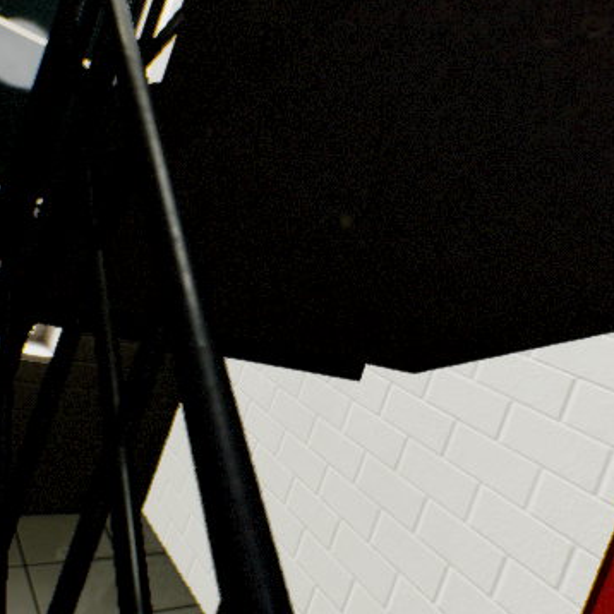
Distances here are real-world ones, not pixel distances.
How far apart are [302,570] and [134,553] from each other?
229 centimetres

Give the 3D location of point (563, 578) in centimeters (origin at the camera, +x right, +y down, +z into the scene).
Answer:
(83, 88, 166)

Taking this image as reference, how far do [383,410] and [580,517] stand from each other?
971 millimetres

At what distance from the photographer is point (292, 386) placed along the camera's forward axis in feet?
9.89

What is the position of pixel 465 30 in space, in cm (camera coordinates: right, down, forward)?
(18, -32, 61)

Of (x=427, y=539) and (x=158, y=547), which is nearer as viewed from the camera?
(x=427, y=539)

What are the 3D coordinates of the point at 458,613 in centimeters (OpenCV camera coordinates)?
(56, 112, 193)

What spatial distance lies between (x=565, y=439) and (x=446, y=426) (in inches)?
19.8

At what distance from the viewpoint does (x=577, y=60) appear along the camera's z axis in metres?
0.64

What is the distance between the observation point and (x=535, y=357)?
6.26 ft

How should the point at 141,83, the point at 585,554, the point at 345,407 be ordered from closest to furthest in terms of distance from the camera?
the point at 141,83
the point at 585,554
the point at 345,407

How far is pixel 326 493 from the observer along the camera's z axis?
8.59 ft

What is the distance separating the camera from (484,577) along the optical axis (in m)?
1.88

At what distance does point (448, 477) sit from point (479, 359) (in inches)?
19.0

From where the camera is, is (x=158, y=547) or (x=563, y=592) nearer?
(x=563, y=592)

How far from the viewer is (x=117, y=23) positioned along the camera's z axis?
1074mm

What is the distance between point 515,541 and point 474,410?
1.59 ft

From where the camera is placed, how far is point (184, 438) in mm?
3817

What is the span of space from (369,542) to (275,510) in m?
0.70

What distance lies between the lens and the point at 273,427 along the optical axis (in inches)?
121

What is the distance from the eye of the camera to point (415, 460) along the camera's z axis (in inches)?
88.1

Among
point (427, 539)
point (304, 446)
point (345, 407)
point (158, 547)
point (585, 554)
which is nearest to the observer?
point (585, 554)

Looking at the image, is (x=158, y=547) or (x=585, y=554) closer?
(x=585, y=554)
